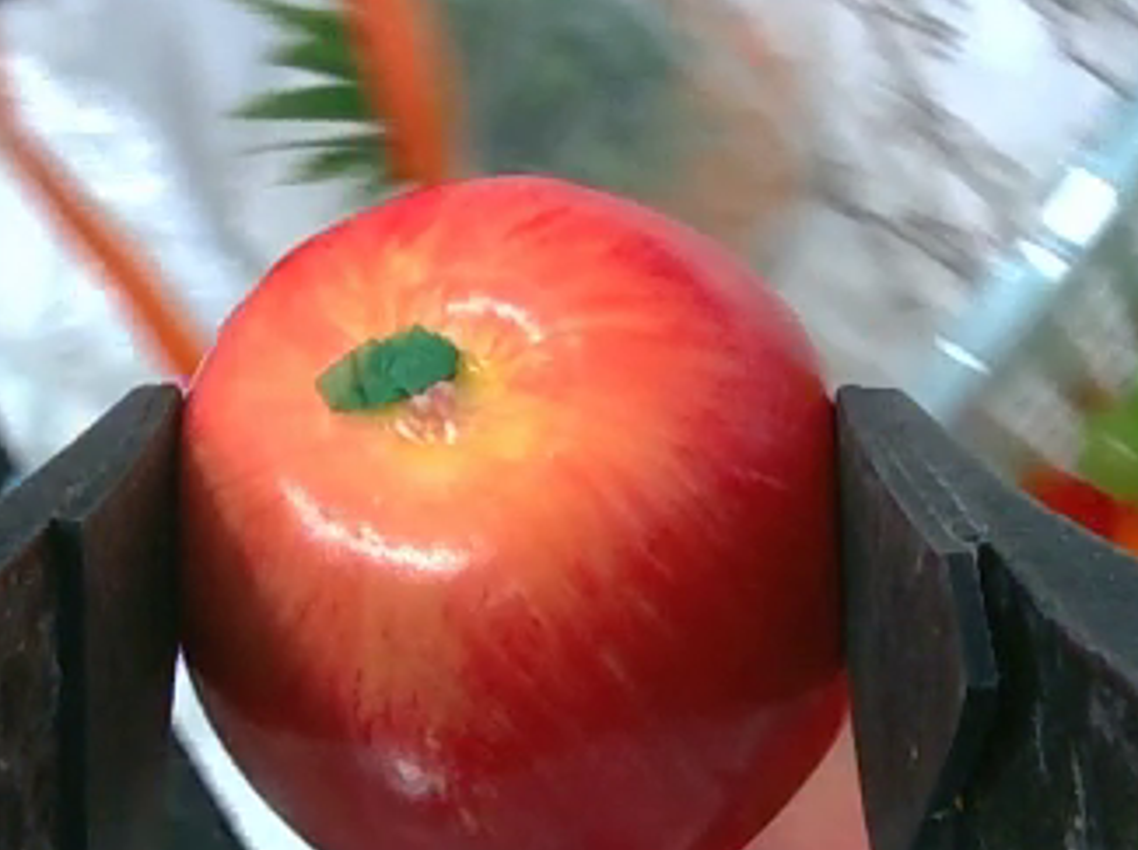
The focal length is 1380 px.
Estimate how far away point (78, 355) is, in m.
0.55
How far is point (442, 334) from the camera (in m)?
0.13
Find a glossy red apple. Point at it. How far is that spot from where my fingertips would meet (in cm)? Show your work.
Where the fingertips would meet: at (524, 410), depth ~ 14.9 cm
Glossy red apple: at (516, 529), depth ~ 11.8 cm
Forward = object depth - fingertip depth = 11.8 - 14.9 = -3.1 cm
Right of the fingertips ~ 0.1 cm
Down from the fingertips ~ 0.6 cm
Straight-line distance = sqrt(forward**2 + right**2 + down**2) = sqrt((-3.1)**2 + 0.1**2 + 0.6**2) = 3.2 cm
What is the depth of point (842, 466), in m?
0.13
